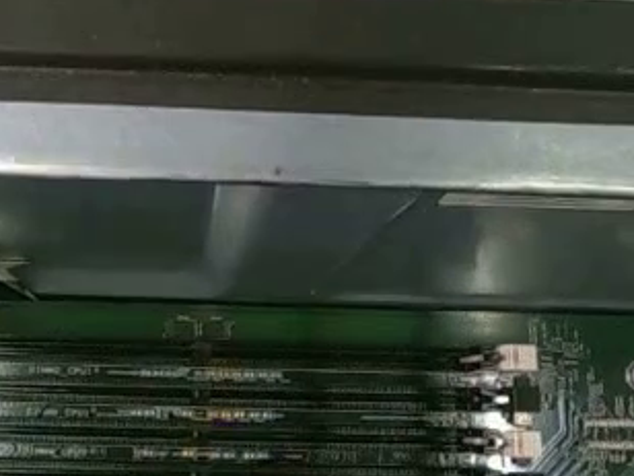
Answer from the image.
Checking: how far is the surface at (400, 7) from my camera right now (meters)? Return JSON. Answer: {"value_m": 0.075}
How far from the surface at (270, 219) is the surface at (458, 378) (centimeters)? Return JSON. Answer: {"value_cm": 10.1}
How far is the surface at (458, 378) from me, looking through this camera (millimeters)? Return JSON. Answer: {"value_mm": 223}
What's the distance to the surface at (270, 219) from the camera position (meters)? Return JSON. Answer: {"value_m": 0.142}
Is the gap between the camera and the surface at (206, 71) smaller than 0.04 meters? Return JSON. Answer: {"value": false}
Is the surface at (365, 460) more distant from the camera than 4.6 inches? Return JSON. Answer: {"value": true}
